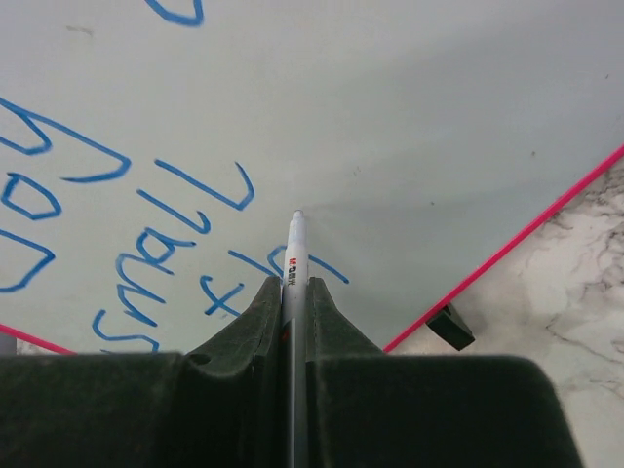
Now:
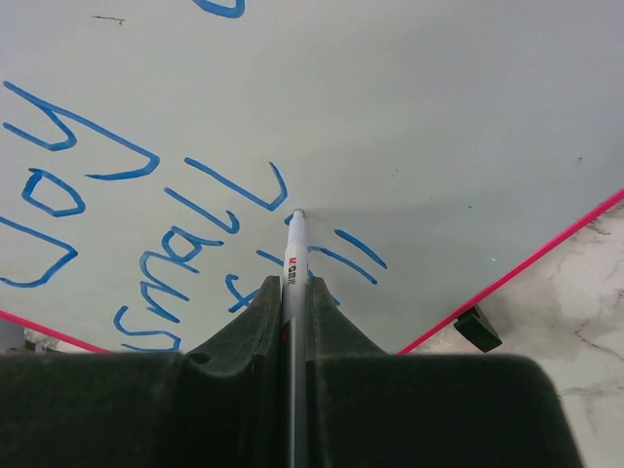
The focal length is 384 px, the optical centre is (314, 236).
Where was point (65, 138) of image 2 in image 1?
[41, 143]
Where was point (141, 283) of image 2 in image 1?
[118, 286]
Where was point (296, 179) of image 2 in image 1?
[263, 179]
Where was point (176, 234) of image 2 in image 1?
[150, 235]
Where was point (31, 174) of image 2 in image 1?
[9, 178]
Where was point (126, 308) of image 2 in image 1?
[104, 312]
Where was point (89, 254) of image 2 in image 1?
[66, 257]
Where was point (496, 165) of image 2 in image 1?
[453, 161]
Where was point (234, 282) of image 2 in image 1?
[208, 283]
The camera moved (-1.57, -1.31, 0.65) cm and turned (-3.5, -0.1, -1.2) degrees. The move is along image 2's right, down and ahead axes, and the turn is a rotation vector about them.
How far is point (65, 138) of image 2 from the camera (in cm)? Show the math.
Same point in image 1: (41, 143)
Lens distortion: small
Corrected for the turn = (41, 143) rotated by (3.5, 0.1, 1.2) degrees = (40, 112)
Shift in y = 112 - 138 = -26 px
Pixels from centre = 112 - 236 = -124 px
Depth = (focal length * move down - pixels from centre * move ahead) / shift = (384 * (-1.31) - (-124) * 0.65) / (-26) = (-503.04 - (-80.6)) / (-26) = -422.44 / (-26) = 16.2 cm
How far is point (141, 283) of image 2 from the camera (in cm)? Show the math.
Same point in image 1: (118, 286)
Lens distortion: small
Corrected for the turn = (118, 286) rotated by (3.5, 0.1, 1.2) degrees = (119, 258)
Shift in y = 258 - 283 = -25 px
Pixels from centre = 258 - 236 = 22 px
Depth = (focal length * move down - pixels from centre * move ahead) / shift = (384 * (-1.31) - 22 * 0.65) / (-25) = (-503.04 - 14.3) / (-25) = -517.34 / (-25) = 20.7 cm
